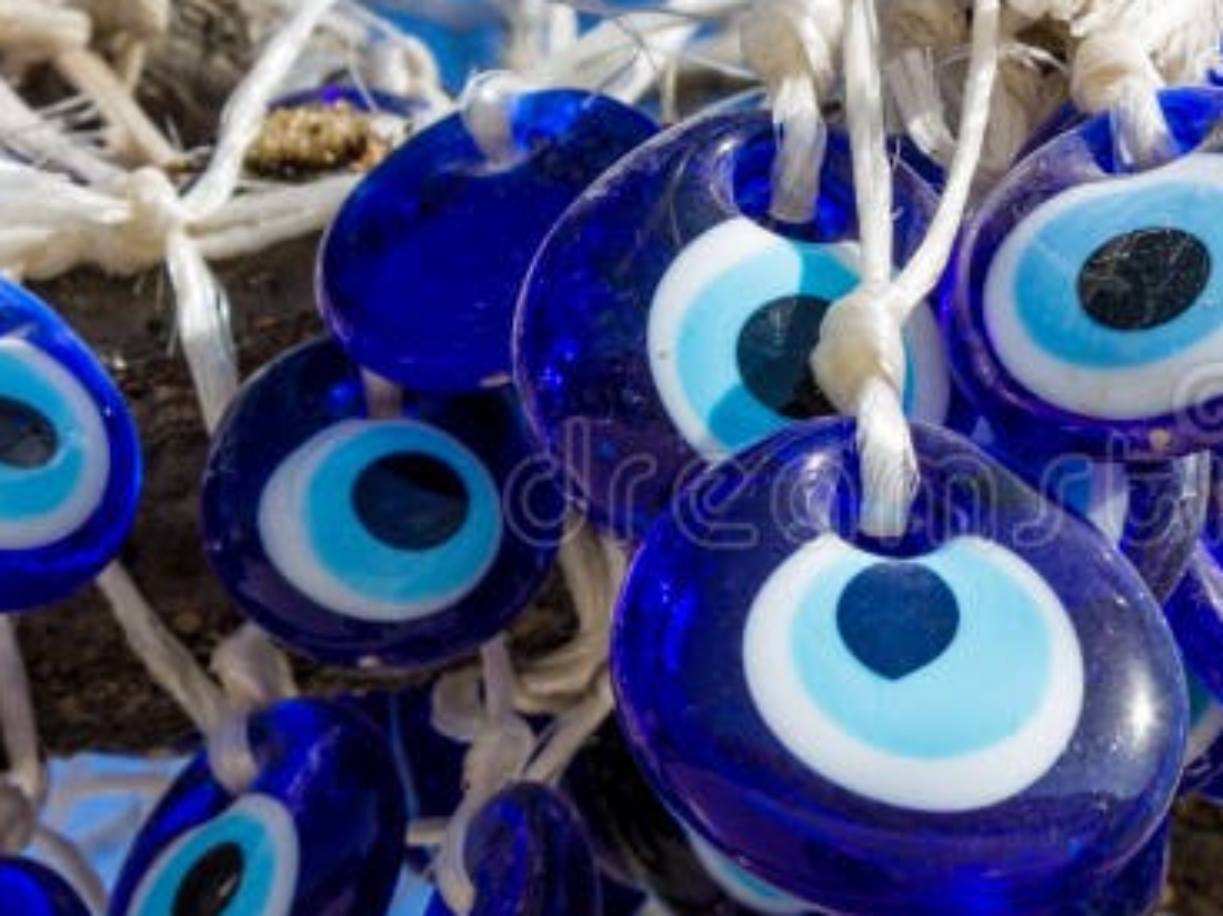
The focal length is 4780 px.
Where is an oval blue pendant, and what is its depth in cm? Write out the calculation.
Position in the image: (898, 684)
Endpoints: (631, 577), (1171, 791)
Size in pixels = √((1171 − 631)² + (791 − 577)²) = 581 px
Physical size ≈ 4.4 cm
Depth = focal length × physical size / size in pixels = 4780 × 4.4 / 581 = 36.2 cm
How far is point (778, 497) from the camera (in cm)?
36.5
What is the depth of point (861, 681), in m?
0.360
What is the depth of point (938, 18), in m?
0.426
